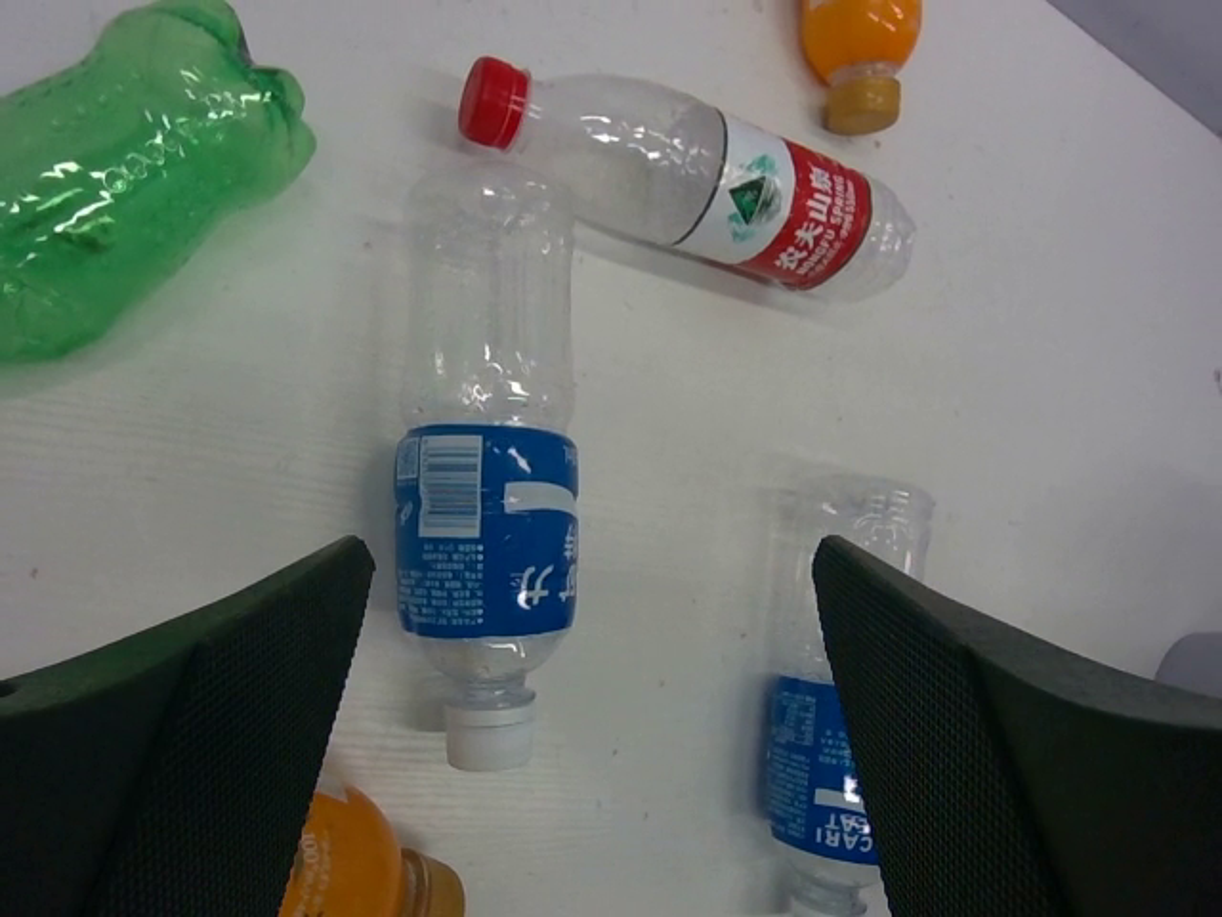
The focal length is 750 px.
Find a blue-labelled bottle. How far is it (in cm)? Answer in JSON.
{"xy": [485, 467], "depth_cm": 24.0}
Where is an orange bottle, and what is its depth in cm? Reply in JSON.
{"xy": [860, 42], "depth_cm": 40.1}
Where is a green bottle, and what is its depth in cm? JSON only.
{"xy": [134, 148], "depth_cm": 20.9}
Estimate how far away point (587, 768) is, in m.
0.309
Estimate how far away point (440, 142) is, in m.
0.312
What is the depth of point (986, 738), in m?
0.080
